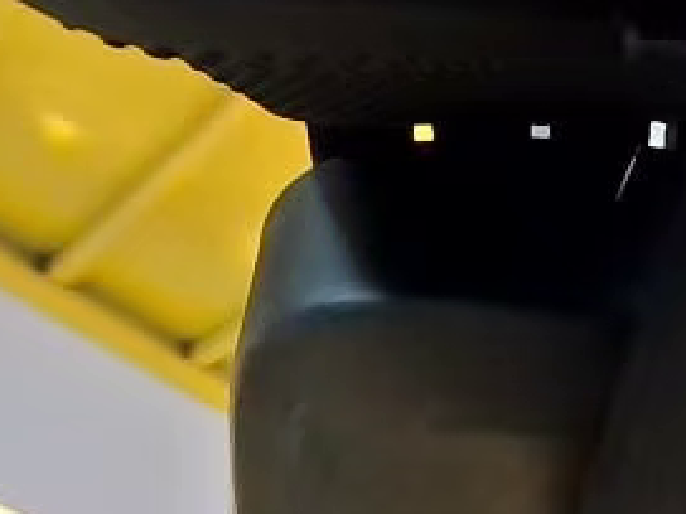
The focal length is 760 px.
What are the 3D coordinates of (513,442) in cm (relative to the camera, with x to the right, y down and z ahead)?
(1.7, 1.9, 7.7)

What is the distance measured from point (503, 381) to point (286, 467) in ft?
0.084

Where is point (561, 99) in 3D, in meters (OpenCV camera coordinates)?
(0.020, -0.014, 0.067)

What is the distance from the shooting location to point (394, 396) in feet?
0.251

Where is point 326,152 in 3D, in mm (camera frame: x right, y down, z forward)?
(-1, -11, 86)

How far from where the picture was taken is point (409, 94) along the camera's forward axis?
0.235 ft

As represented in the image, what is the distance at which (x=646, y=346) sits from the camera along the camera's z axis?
0.067 metres

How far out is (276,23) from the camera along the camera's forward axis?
6.4cm

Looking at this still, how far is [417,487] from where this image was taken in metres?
0.082

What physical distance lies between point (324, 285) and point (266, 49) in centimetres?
2.2

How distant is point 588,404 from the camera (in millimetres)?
73

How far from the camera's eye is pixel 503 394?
0.074 m

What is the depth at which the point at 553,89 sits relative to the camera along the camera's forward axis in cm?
6.5

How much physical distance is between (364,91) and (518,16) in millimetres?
18

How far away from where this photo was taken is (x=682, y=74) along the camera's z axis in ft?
0.189
